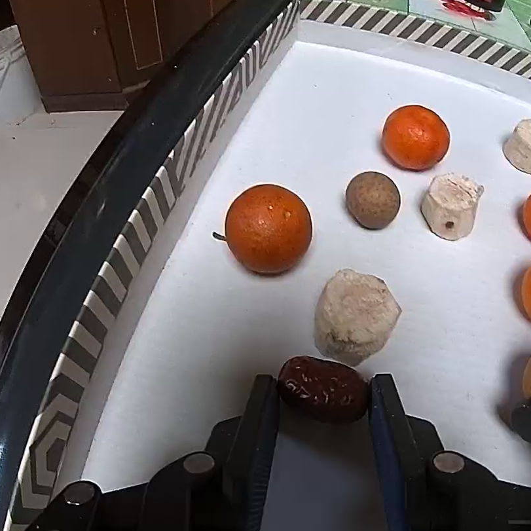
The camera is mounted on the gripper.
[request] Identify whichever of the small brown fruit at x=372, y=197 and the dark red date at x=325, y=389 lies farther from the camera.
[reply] small brown fruit
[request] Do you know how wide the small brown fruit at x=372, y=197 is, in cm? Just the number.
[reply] 2.2
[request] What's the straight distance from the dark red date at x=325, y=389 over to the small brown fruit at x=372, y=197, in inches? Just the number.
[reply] 3.0
